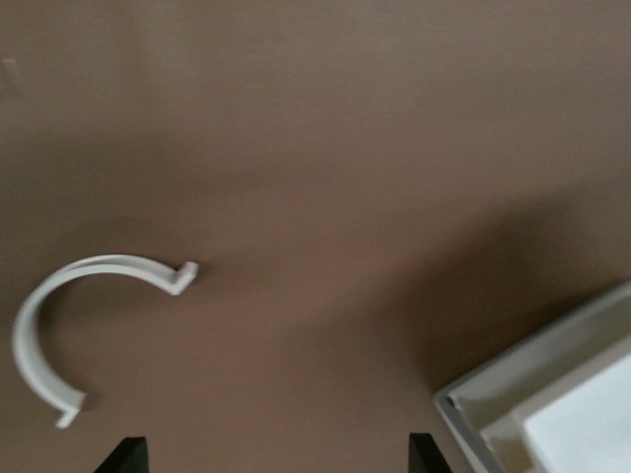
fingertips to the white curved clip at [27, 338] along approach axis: 8.3 inches
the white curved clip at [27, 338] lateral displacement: left by 9.1 inches
